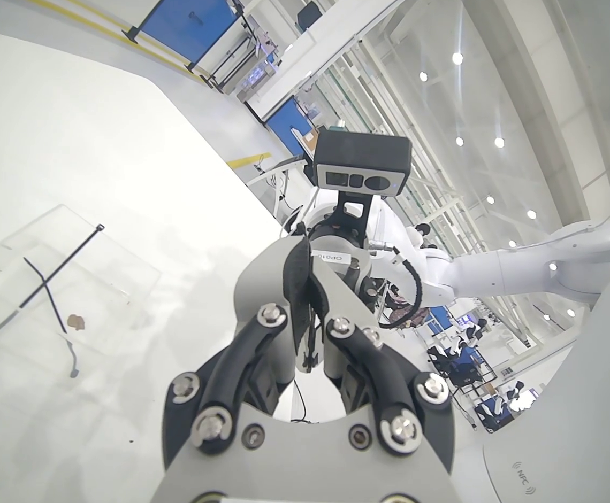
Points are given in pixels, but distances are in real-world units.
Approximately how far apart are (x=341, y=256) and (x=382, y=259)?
10.0 cm

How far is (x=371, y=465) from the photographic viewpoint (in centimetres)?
5.3

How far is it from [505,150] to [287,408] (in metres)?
5.552

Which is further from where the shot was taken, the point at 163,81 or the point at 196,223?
the point at 163,81

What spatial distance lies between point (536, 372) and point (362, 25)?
6.410 metres

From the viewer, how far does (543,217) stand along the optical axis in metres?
4.566

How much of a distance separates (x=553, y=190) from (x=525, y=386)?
3476 millimetres

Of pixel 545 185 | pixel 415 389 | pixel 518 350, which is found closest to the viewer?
pixel 415 389

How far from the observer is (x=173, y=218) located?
1.177ft

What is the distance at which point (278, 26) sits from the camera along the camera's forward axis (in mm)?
4414

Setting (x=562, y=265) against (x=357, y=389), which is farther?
(x=562, y=265)

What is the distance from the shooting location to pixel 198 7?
2768 mm

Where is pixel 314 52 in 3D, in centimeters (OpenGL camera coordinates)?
(14.7, 307.9, -390.5)

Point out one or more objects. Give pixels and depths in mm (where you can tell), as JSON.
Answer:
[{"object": "curved spare tie", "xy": [56, 311]}, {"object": "straight spare tie", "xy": [77, 252]}, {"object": "clear tray", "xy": [118, 269]}, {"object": "small brown fleck", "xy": [76, 323], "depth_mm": 181}]

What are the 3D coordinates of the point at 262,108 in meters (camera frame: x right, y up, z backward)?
(-0.730, 2.464, -4.386)

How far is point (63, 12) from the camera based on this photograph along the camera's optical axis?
1.698m

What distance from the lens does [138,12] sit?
7.625ft

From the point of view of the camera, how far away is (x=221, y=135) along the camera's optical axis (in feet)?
10.008
